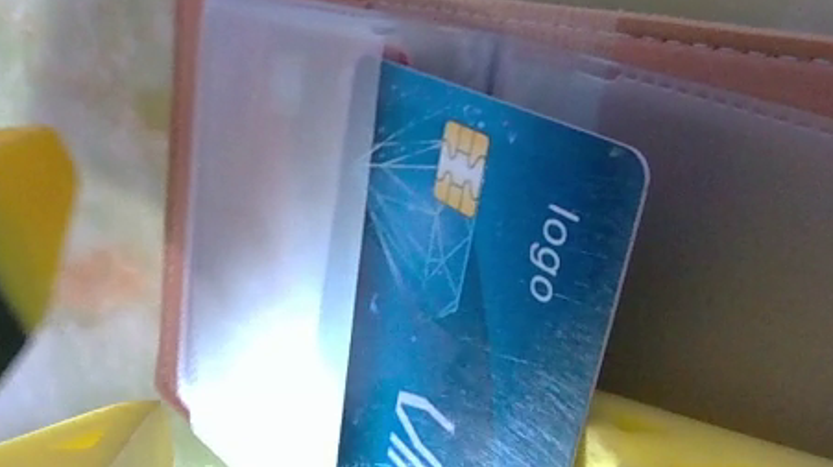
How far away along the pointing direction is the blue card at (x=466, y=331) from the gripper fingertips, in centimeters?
0.8 centimeters.
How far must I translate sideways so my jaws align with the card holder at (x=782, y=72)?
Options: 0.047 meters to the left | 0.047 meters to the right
0.047 meters to the right
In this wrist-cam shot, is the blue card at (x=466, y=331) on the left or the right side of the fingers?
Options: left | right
right
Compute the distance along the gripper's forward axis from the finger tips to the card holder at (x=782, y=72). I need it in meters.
0.006 meters.
